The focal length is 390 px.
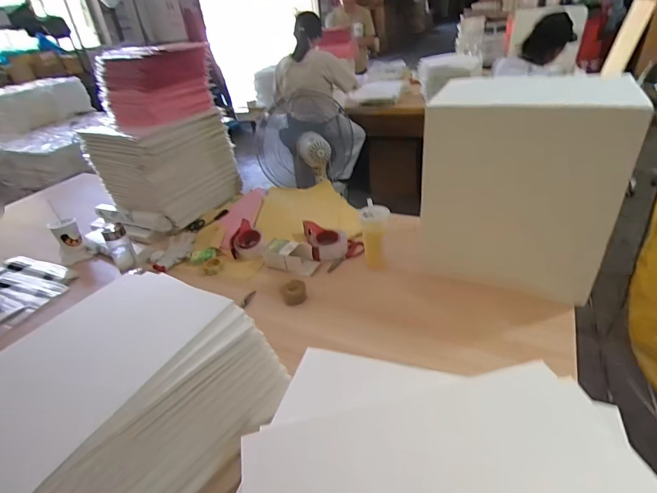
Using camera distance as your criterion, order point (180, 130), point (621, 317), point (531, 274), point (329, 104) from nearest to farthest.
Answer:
point (531, 274) → point (180, 130) → point (621, 317) → point (329, 104)

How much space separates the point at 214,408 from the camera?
2.017 ft

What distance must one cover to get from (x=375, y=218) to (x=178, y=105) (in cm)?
82.8

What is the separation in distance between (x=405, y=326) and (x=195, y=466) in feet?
2.086

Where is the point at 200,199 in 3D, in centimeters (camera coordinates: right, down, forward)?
(-48.7, -18.0, 148.1)

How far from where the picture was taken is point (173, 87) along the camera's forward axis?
4.375 feet

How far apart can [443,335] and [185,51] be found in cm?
124.4

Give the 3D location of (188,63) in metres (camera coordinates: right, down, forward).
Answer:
(-0.487, -0.638, 1.350)

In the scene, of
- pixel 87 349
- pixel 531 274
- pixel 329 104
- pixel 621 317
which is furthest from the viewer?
pixel 329 104

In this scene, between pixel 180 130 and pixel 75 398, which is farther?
pixel 180 130

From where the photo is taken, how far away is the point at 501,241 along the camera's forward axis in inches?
41.96

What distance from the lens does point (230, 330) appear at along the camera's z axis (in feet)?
2.086

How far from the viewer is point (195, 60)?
1.368 meters

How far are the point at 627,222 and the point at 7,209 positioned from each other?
9.021 feet

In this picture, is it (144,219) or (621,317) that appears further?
(621,317)

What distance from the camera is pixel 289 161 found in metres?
2.478

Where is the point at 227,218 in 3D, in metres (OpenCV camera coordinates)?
(-0.370, -0.102, 1.427)

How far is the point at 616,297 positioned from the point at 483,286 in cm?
114.6

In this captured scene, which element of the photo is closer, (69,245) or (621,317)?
(69,245)

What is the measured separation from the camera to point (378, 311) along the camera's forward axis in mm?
1086

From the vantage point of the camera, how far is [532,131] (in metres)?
1.003

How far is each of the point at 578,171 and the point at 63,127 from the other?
106.67 inches

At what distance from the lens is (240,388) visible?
64.9 centimetres
